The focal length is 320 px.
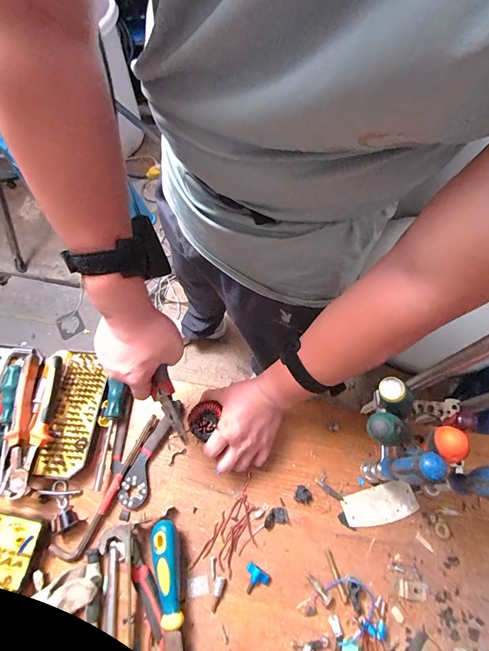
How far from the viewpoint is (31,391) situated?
485mm

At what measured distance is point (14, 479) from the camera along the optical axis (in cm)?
43.0

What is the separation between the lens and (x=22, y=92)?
0.223 m

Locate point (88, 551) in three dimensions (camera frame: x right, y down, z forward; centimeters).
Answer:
(-20.6, 29.9, 42.7)

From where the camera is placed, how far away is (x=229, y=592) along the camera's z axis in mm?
411

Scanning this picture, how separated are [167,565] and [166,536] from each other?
0.100 ft

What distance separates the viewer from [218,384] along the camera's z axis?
49.21 inches

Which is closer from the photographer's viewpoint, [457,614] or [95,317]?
[457,614]

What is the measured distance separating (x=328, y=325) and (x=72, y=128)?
0.926 ft

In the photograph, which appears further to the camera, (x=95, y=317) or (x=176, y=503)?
(x=95, y=317)

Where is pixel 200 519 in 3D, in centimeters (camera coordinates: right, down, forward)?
(-6.0, 26.7, 44.5)

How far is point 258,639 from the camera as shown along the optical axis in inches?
15.44

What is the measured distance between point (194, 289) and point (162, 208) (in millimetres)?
242

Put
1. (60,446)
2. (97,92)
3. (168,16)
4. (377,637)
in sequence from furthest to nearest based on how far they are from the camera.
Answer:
(60,446) → (377,637) → (97,92) → (168,16)

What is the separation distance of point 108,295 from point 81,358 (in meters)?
0.257

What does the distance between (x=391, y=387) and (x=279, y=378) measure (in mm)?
131

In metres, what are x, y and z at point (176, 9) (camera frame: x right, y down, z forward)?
(-0.042, -0.196, 0.200)

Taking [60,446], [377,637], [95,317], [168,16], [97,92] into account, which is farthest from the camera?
[95,317]

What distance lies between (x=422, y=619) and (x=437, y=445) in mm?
270

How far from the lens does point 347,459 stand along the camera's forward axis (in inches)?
18.49

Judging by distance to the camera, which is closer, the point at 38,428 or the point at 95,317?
the point at 38,428

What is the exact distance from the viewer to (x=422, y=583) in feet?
1.351

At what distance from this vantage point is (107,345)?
1.197 ft
